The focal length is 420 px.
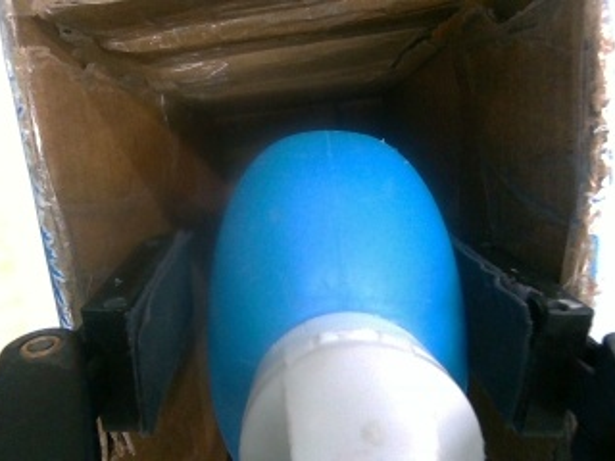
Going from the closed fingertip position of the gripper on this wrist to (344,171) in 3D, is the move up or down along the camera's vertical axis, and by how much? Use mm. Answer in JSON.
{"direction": "up", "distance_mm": 18}

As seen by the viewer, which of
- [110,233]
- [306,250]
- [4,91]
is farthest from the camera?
[4,91]

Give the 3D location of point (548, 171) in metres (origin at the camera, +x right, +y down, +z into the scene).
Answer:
(0.047, -0.012, 0.086)

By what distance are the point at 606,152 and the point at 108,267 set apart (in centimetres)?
9.5

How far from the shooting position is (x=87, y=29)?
90 millimetres

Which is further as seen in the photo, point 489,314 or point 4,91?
point 4,91

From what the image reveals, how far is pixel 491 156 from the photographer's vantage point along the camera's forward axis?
10.6 centimetres

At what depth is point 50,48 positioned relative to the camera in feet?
0.264

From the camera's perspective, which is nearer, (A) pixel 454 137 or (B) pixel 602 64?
(B) pixel 602 64

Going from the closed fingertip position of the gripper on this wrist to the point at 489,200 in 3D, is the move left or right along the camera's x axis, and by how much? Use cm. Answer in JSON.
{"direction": "right", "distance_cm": 3.9}

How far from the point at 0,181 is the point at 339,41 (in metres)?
0.238

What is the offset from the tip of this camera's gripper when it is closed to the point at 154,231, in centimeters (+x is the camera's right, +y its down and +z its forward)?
(-4.5, -0.7, 0.6)

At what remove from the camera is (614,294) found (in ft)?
0.848

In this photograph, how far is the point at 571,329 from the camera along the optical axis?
6.7 cm

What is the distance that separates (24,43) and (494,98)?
101 mm

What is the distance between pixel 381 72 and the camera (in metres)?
0.157

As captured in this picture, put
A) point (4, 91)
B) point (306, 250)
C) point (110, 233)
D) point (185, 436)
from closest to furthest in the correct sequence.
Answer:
point (306, 250) → point (110, 233) → point (185, 436) → point (4, 91)

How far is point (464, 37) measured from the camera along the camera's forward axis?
0.367 feet

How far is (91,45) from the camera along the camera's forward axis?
95mm

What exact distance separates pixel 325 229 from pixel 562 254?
4.0cm

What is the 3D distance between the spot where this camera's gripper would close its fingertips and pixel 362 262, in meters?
0.049

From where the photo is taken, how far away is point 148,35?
0.335 feet

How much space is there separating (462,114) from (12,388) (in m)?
0.119

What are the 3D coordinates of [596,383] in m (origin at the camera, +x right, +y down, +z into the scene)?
(0.042, 0.023, 0.065)

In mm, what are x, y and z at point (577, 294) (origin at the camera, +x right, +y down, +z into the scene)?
(43, 10, 70)

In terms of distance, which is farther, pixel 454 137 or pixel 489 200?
pixel 454 137
